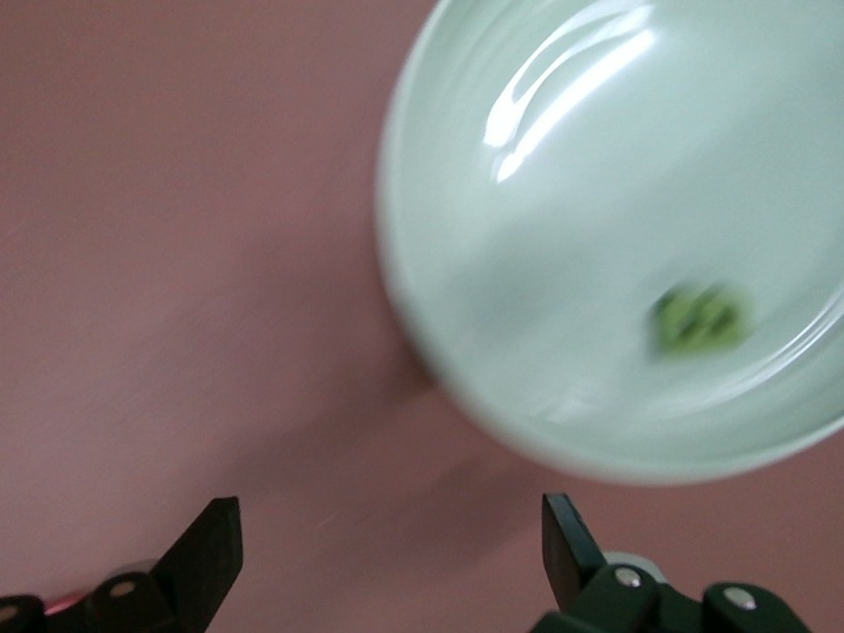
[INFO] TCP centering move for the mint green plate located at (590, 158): right by 7 cm, up by 11 cm
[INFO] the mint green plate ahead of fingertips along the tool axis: 3 cm
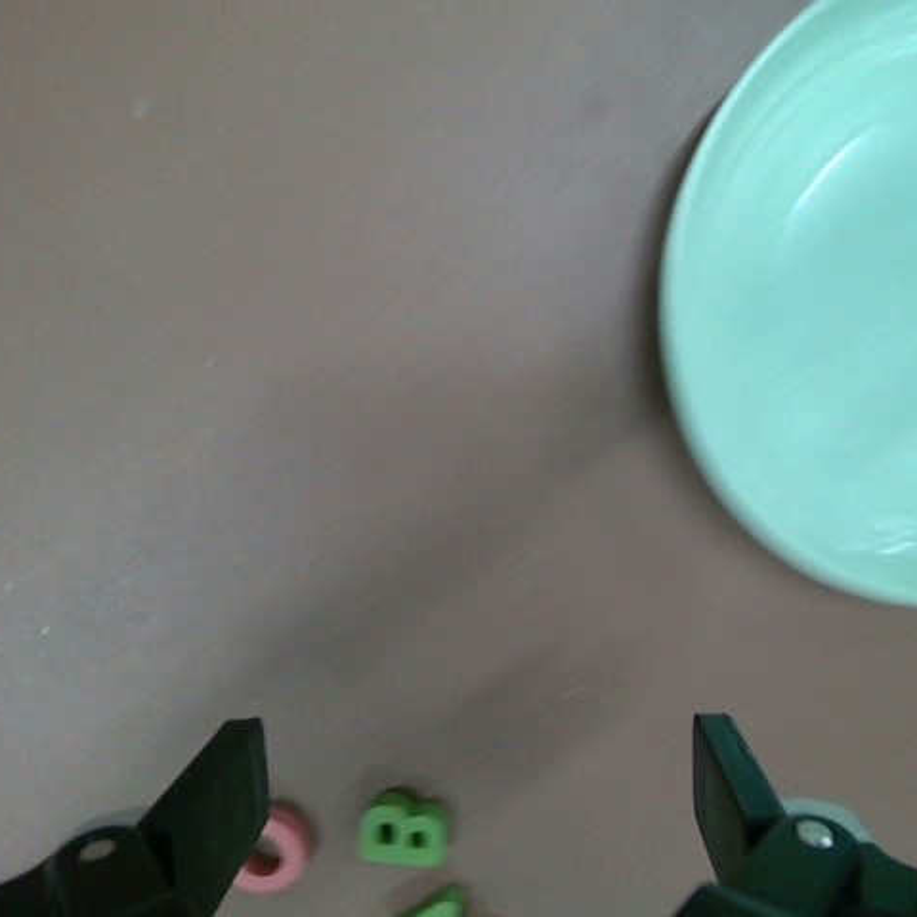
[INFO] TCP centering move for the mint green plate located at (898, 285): right by 13 cm, up by 11 cm
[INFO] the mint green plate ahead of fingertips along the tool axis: 9 cm
